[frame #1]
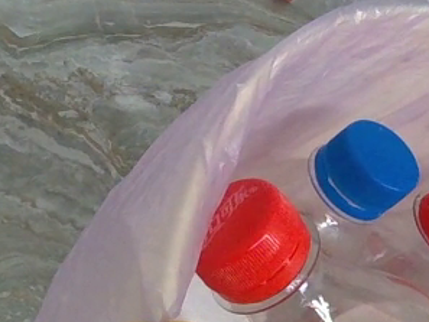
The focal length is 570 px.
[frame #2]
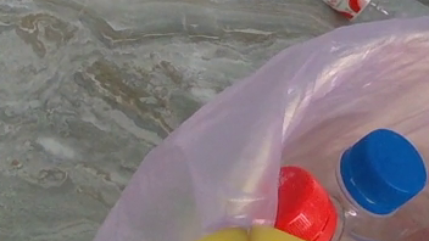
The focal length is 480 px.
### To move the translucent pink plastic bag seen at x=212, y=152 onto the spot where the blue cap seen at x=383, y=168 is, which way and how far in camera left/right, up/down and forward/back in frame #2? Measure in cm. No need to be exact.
right by 6; down by 2; forward by 7

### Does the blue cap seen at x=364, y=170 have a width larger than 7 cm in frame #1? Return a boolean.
False

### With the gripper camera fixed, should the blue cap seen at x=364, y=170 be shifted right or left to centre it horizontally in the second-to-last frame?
left

